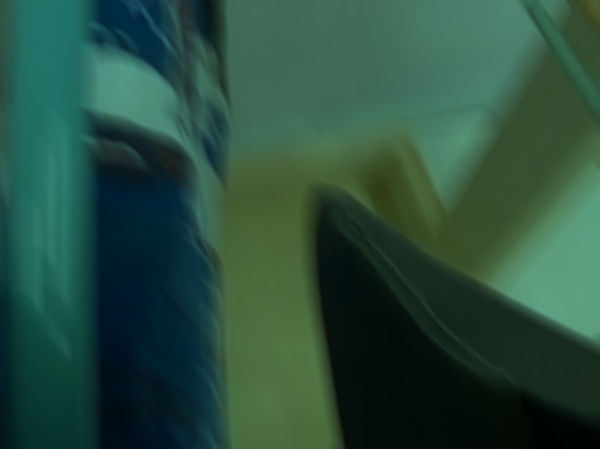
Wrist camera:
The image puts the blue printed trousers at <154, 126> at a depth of 20 centimeters.
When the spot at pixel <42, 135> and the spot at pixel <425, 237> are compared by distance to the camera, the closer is the spot at pixel <42, 135>.
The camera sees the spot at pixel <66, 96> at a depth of 11 centimeters.
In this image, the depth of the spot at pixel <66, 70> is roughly 11 centimeters.
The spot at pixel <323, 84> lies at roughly 67 centimeters from the camera.
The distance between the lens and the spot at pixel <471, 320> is 10 centimeters.
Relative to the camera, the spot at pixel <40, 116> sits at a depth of 11 centimeters.
